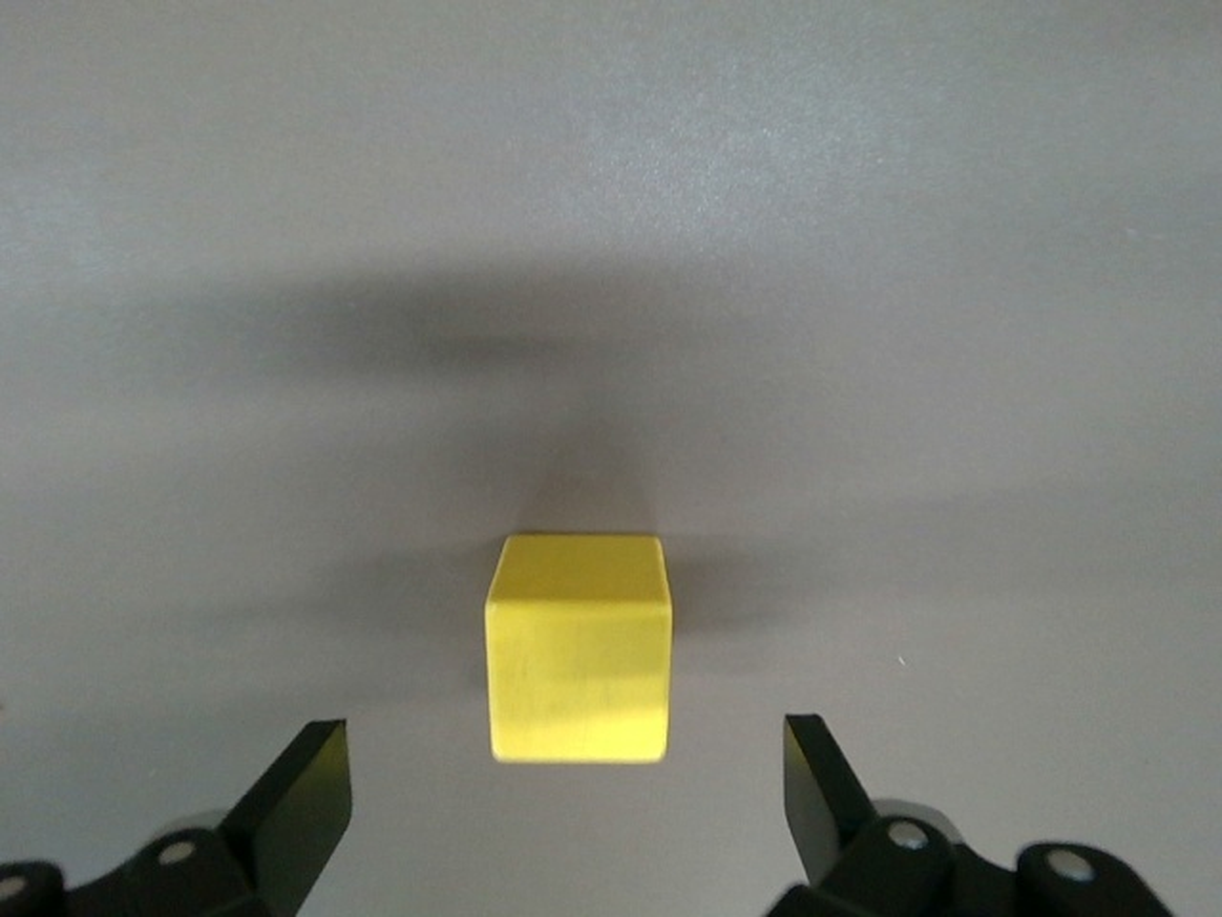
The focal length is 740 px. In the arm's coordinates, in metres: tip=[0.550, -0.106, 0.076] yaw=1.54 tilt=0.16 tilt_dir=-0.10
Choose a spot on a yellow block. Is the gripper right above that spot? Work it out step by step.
Yellow block: at (579, 602)
Going straight down, the gripper lands at: (575, 644)
Gap right in the picture ≈ 0.002 m
Gap up in the picture ≈ 0.011 m
Picture right, in the arm's axes = (cos(yaw), sin(yaw)) = (cos(1.54), sin(1.54)) = (0.031, 1.000)
Picture up, in the arm's axes = (-sin(yaw), cos(yaw)) = (-1.000, 0.031)
Move = gap right * picture right + gap up * picture up = 0.002 * (0.031, 1.000) + 0.011 * (-1.000, 0.031) = (-0.011, 0.002) m
New position = tip + move = (0.550, -0.106) + (-0.011, 0.002) = (0.539, -0.104) m
Distance to move = sqrt((-0.011)^2 + 0.002^2) = 0.011 m
Lined up (within 0.02 m)? 0.011 < 0.02, so yes
